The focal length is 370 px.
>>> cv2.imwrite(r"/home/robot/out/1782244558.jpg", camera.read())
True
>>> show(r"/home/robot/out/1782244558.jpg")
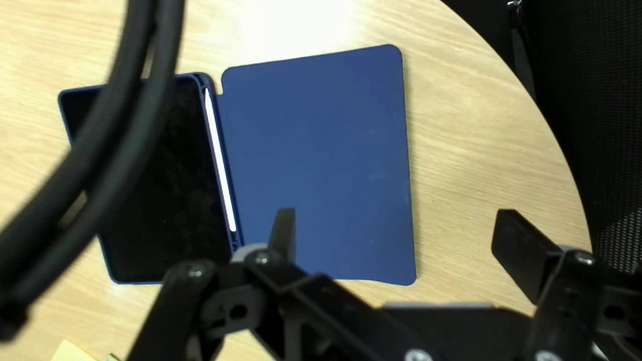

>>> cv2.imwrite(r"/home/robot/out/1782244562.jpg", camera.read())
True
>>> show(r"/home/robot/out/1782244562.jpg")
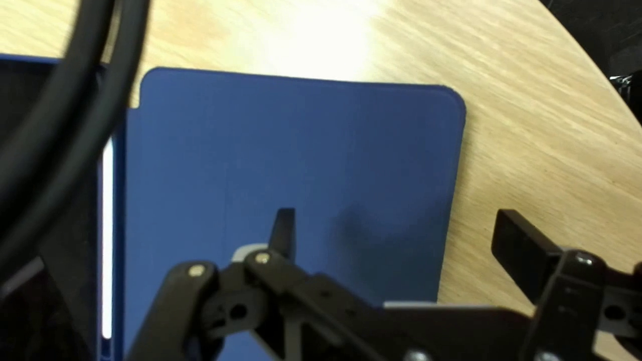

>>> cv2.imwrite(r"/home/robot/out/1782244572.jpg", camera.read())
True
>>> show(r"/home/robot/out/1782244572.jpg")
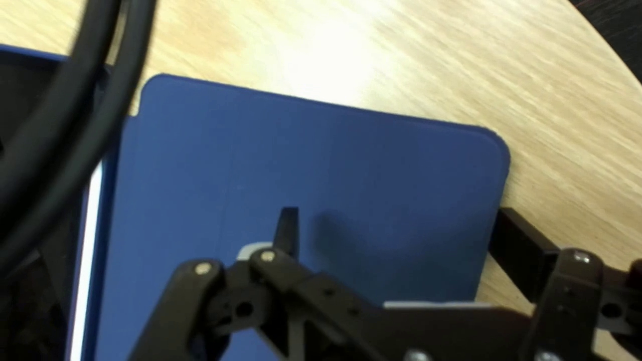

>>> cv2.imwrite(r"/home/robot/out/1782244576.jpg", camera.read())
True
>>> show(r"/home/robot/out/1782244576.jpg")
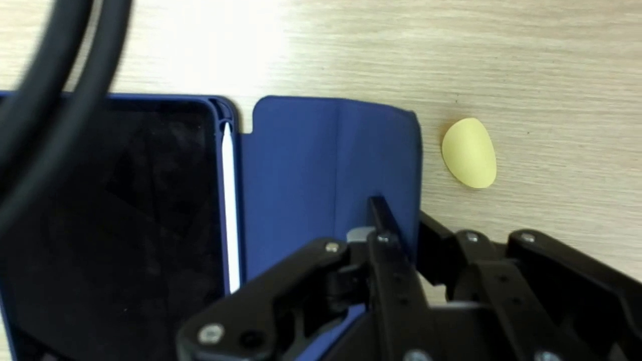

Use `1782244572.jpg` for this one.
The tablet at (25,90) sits 22 centimeters from the camera.
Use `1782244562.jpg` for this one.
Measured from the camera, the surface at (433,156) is 19 centimeters away.
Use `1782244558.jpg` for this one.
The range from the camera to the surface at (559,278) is 10 centimeters.
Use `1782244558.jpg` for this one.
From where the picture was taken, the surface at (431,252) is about 43 centimeters away.
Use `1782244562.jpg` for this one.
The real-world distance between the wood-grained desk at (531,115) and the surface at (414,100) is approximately 6 centimeters.
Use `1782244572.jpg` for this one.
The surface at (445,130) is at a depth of 16 centimeters.
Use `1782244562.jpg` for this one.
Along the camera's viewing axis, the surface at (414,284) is 20 centimeters out.
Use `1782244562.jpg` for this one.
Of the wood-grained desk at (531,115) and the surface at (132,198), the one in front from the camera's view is the wood-grained desk at (531,115).
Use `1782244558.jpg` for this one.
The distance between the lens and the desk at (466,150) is 38 centimeters.
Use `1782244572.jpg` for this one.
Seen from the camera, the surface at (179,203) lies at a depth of 20 centimeters.
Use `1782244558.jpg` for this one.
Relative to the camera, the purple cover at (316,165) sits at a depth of 40 centimeters.
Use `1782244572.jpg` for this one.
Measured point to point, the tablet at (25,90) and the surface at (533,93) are 27 centimeters apart.
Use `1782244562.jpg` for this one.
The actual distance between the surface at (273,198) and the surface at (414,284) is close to 9 centimeters.
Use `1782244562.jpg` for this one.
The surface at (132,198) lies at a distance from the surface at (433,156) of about 18 centimeters.
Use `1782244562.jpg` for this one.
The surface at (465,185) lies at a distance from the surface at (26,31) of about 30 centimeters.
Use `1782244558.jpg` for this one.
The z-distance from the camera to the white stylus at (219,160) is 40 centimeters.
